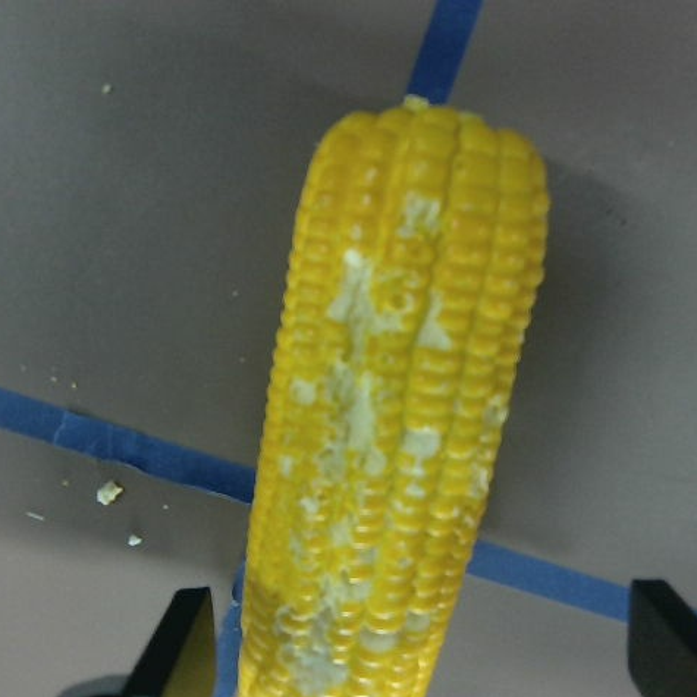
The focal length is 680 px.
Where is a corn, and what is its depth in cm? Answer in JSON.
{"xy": [415, 267], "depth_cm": 11.9}
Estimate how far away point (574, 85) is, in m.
0.16
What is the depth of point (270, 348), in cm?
17.0
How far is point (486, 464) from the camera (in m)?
0.14
